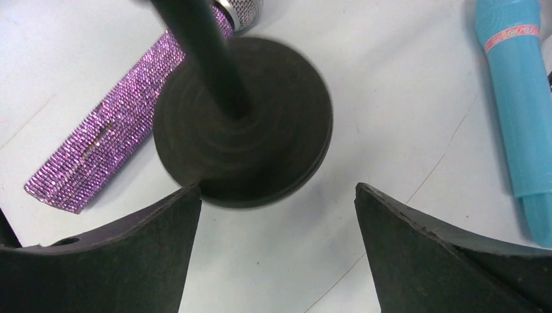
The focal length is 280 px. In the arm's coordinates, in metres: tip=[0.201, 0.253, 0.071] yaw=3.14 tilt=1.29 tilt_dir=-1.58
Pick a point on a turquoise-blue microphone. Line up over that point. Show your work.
Turquoise-blue microphone: pixel (517, 111)
Spot straight below the gripper: (277, 190)
Error right in the picture ≈ 0.190 m
Error up in the picture ≈ 0.077 m
Picture right, in the arm's axes = (cos(yaw), sin(yaw)) = (cos(3.14), sin(3.14)) = (-1.000, 0.002)
Picture up, in the arm's axes = (-sin(yaw), cos(yaw)) = (-0.002, -1.000)
Move = error right × picture right + error up × picture up = 0.190 × (-1.000, 0.002) + 0.077 × (-0.002, -1.000) = (-0.190, -0.077) m
New position = tip + move = (0.201, 0.253) + (-0.190, -0.077) = (0.011, 0.176) m
Distance to move = √((-0.190)² + (-0.077)²) = 0.205 m
Already lined up (within 0.02 m)? 0.205 ≥ 0.02, so no
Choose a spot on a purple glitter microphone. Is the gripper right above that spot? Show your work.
Purple glitter microphone: pixel (124, 143)
Spot straight below the gripper: (277, 190)
Error right in the picture ≈ -0.107 m
Error up in the picture ≈ 0.043 m
Picture right, in the arm's axes = (cos(yaw), sin(yaw)) = (cos(3.14), sin(3.14)) = (-1.000, 0.002)
Picture up, in the arm's axes = (-sin(yaw), cos(yaw)) = (-0.002, -1.000)
Move = error right × picture right + error up × picture up = -0.107 × (-1.000, 0.002) + 0.043 × (-0.002, -1.000) = (0.107, -0.043) m
New position = tip + move = (0.201, 0.253) + (0.107, -0.043) = (0.308, 0.210) m
Distance to move = √(0.107² + (-0.043)²) = 0.115 m
Lined up (within 0.02 m)? 0.115 ≥ 0.02, so no
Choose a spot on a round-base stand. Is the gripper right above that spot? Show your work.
Round-base stand: pixel (245, 124)
Spot straight below the gripper: (277, 190)
Error right in the picture ≈ -0.018 m
Error up in the picture ≈ 0.033 m
Picture right, in the arm's axes = (cos(yaw), sin(yaw)) = (cos(3.14), sin(3.14)) = (-1.000, 0.002)
Picture up, in the arm's axes = (-sin(yaw), cos(yaw)) = (-0.002, -1.000)
Move = error right × picture right + error up × picture up = -0.018 × (-1.000, 0.002) + 0.033 × (-0.002, -1.000) = (0.018, -0.033) m
New position = tip + move = (0.201, 0.253) + (0.018, -0.033) = (0.219, 0.220) m
Distance to move = √(0.018² + (-0.033)²) = 0.038 m
Lined up (within 0.02 m)? 0.038 ≥ 0.02, so no
